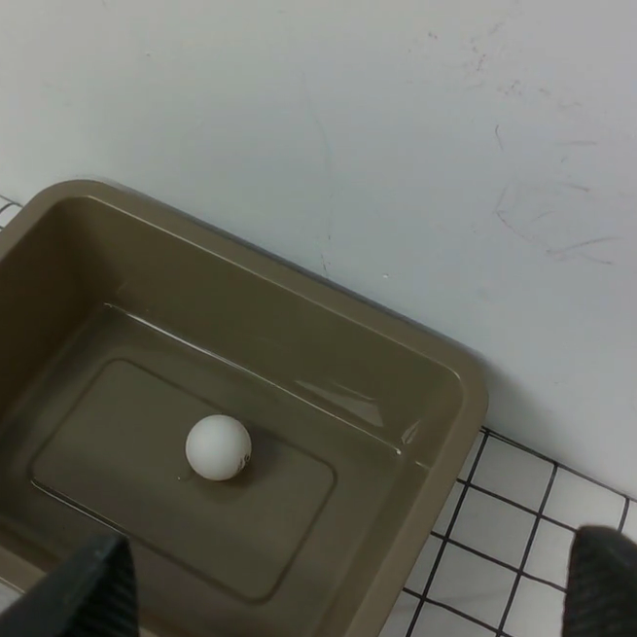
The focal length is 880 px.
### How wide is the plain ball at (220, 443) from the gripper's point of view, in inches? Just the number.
1.6

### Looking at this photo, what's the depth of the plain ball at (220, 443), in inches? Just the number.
21.3

